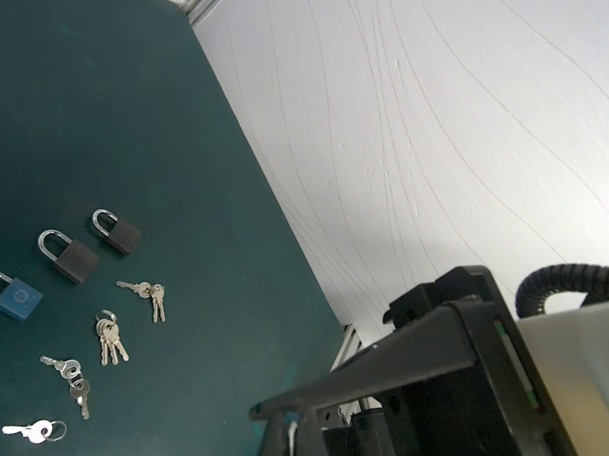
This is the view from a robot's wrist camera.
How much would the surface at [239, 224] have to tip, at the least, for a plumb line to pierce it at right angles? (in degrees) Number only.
0
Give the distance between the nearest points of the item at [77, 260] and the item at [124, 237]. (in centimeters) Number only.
2.6
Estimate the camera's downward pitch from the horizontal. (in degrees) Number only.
25
